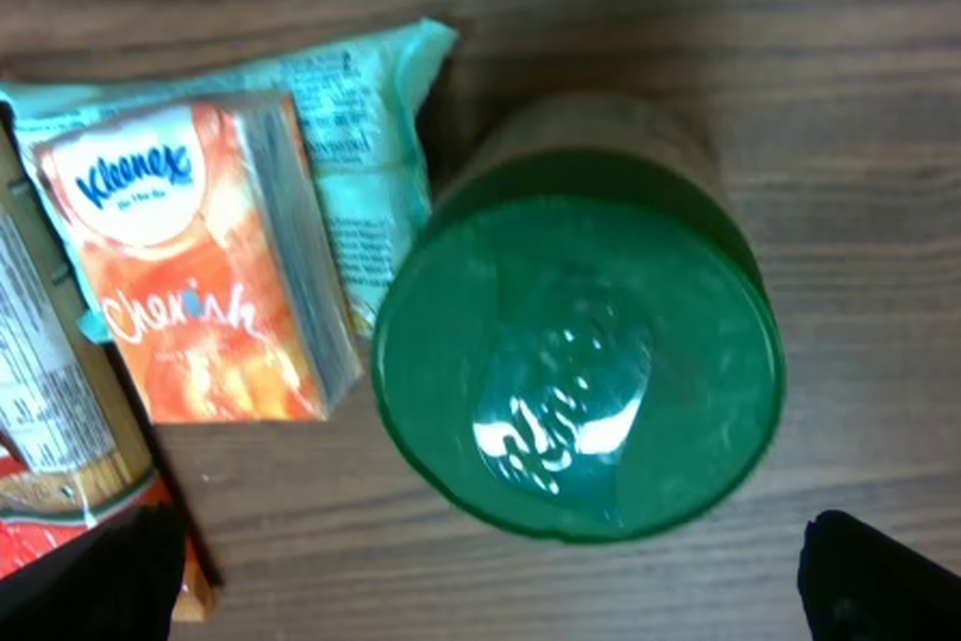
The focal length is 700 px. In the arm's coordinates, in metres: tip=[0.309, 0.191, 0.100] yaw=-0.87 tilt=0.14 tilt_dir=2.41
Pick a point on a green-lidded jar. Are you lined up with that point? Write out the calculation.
Green-lidded jar: pixel (570, 343)
Spot straight below the gripper: (513, 440)
Gap right in the image ≈ 0.008 m
Gap up in the image ≈ 0.019 m
Image right, in the arm's axes = (cos(yaw), sin(yaw)) = (cos(-0.87), sin(-0.87)) = (0.645, -0.764)
Image up, in the arm's axes = (-sin(yaw), cos(yaw)) = (0.764, 0.645)
Move = gap right · image right + gap up · image up = 0.008 · (0.645, -0.764) + 0.019 · (0.764, 0.645) = (0.020, 0.006) m
New position = tip + move = (0.309, 0.191) + (0.020, 0.006) = (0.329, 0.197) m
Distance to move = √(0.020² + 0.006²) = 0.021 m
Lined up (within 0.02 m)? 0.021 ≥ 0.02, so no
